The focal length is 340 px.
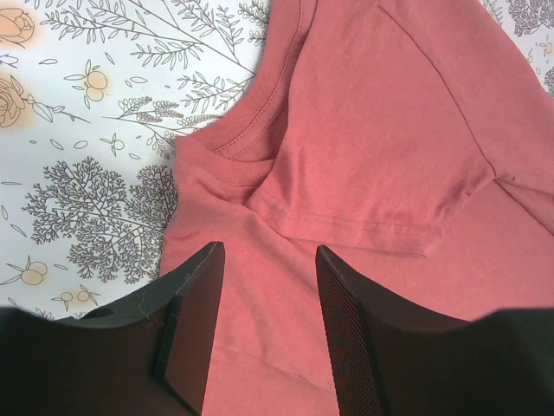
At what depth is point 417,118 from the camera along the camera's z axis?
0.267m

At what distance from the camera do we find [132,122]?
0.657 feet

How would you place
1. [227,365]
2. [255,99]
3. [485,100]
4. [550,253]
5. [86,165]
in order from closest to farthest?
1. [86,165]
2. [255,99]
3. [227,365]
4. [485,100]
5. [550,253]

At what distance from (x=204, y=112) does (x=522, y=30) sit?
0.956 ft

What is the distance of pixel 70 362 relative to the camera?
0.145 feet

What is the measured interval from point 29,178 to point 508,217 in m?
0.403

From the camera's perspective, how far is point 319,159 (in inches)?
9.44

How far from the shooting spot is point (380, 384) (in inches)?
2.42

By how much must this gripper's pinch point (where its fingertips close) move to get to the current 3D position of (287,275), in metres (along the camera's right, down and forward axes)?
(0.015, 0.030, 0.109)

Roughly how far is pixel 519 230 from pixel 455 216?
0.330 feet

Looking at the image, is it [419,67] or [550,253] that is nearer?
[419,67]

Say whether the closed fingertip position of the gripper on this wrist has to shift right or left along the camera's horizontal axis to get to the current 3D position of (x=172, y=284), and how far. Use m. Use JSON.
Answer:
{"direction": "left", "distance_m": 0.026}

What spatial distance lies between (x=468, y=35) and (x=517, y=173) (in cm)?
13.0

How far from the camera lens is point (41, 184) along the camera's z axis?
190 millimetres

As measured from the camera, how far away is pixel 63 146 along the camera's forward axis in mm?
190

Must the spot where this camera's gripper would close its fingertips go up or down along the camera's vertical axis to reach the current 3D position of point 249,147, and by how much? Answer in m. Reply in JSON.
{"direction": "up", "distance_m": 0.060}

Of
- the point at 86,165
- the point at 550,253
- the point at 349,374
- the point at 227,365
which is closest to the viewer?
the point at 349,374

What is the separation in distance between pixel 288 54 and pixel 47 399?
0.220 metres

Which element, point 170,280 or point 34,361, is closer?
point 34,361

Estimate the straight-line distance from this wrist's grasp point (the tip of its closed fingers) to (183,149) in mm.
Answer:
93

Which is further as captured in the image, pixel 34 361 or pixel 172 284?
pixel 172 284

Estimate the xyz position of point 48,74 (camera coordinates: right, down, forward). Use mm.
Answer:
(-119, -73, 181)

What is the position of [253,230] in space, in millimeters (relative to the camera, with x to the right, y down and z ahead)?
(-12, 13, 233)

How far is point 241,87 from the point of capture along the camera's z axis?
8.61 inches

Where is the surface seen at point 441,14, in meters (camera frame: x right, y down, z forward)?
(0.133, -0.153, 0.261)

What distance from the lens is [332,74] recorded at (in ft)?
0.764
